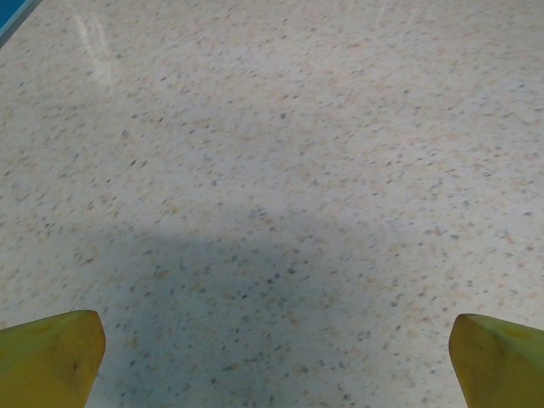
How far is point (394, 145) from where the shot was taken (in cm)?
22.7

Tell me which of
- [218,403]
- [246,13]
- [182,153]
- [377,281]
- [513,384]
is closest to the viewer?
[513,384]

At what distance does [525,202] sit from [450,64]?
5.05 inches

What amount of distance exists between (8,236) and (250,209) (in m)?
0.129

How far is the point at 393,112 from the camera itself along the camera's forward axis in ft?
0.795

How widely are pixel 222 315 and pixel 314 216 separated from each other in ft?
0.239

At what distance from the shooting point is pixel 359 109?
0.796 ft

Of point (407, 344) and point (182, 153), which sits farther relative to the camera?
point (182, 153)

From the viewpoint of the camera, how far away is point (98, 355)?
0.092 m

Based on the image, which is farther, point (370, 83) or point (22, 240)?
point (370, 83)

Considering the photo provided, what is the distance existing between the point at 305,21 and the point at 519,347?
292 millimetres

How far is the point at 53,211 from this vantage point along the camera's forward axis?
191mm

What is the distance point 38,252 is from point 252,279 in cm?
11.1

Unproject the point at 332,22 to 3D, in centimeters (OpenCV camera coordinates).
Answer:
(5.1, -15.4, 29.6)

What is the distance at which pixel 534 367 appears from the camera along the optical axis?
0.065 metres

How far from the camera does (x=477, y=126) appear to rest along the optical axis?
23.9cm

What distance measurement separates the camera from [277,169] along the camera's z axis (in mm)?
213

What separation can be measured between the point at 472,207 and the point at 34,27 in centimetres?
34.7

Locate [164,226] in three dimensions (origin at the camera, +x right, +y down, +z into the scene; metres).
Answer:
(-0.059, 0.012, 0.190)

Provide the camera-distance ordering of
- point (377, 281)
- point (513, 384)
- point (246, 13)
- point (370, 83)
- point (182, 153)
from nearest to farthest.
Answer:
point (513, 384) < point (377, 281) < point (182, 153) < point (370, 83) < point (246, 13)

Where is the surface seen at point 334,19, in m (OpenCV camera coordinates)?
(0.054, -0.159, 0.299)

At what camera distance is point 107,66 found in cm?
25.5

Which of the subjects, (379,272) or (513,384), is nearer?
(513,384)
